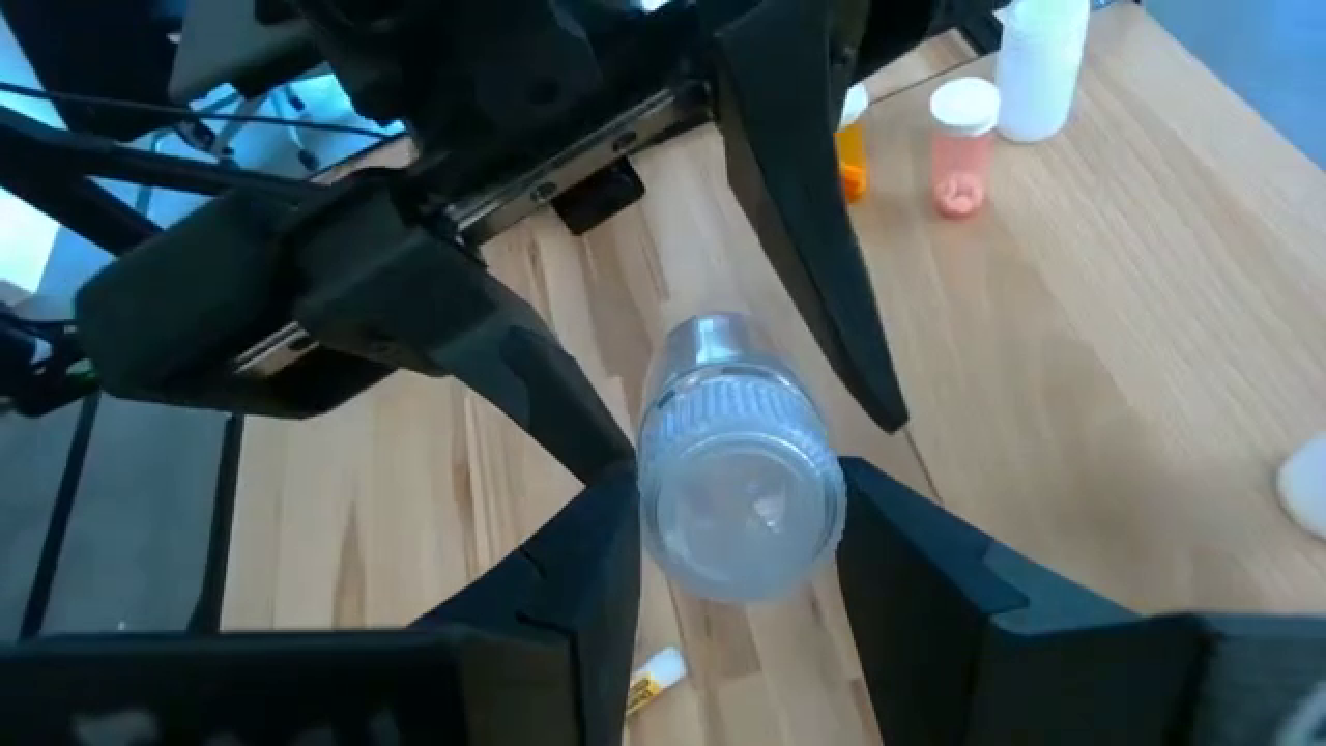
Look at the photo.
> In photo terms, if a rope tied to the pink pill bottle near column 964, row 102 is pulled rightwards, does the pink pill bottle near column 964, row 102 move toward the centre or away from the centre?
away from the centre
> Which way should the pink pill bottle near column 964, row 102 slide to reach the farther side edge of the photo, left or right?
left
